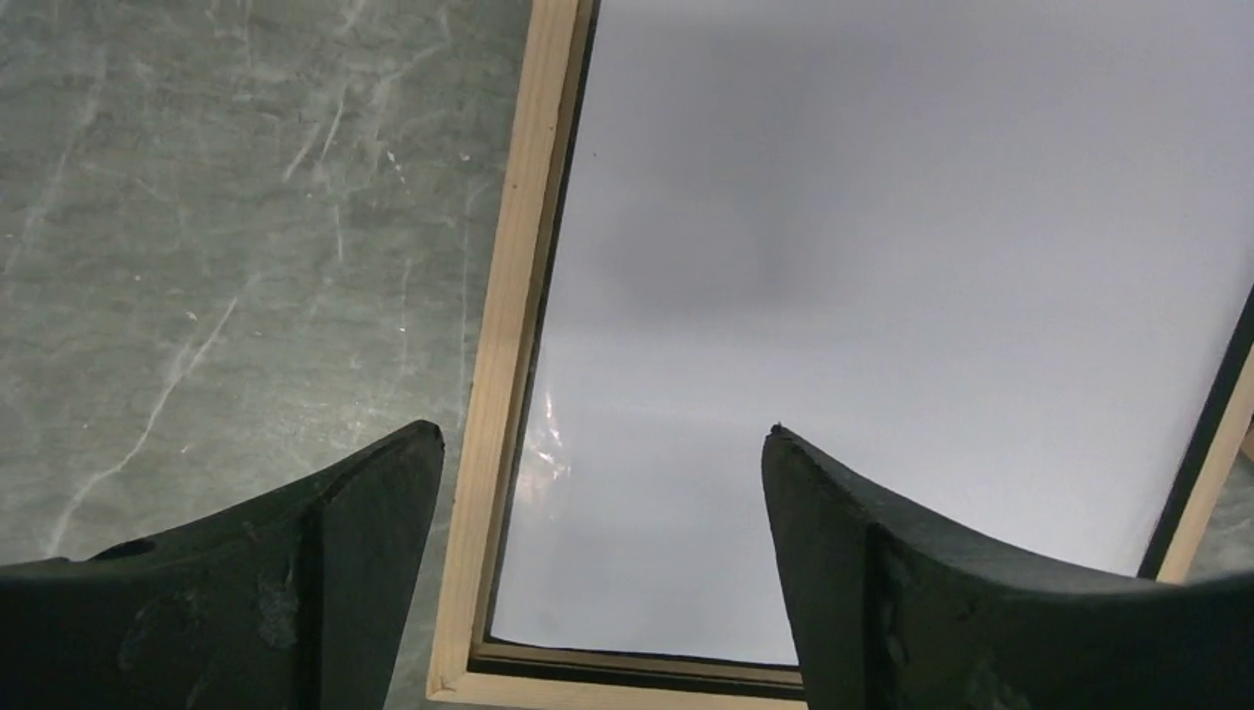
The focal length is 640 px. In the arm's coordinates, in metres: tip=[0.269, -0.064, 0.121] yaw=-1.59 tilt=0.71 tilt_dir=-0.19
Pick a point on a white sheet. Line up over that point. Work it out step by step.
White sheet: pixel (907, 243)
Spot straight below the gripper: (570, 351)
Gap right in the picture ≈ 0.138 m
Gap up in the picture ≈ 0.045 m
Picture right, in the arm's axes = (cos(yaw), sin(yaw)) = (cos(-1.59), sin(-1.59)) = (-0.019, -1.000)
Picture up, in the arm's axes = (-sin(yaw), cos(yaw)) = (1.000, -0.019)
Move = gap right × picture right + gap up × picture up = 0.138 × (-0.019, -1.000) + 0.045 × (1.000, -0.019) = (0.042, -0.139) m
Target = tip + move = (0.269, -0.064) + (0.042, -0.139) = (0.311, -0.203) m
Distance to move = √(0.042² + (-0.139)²) = 0.145 m
Lined up already (within 0.02 m)? 0.145 ≥ 0.02, so no
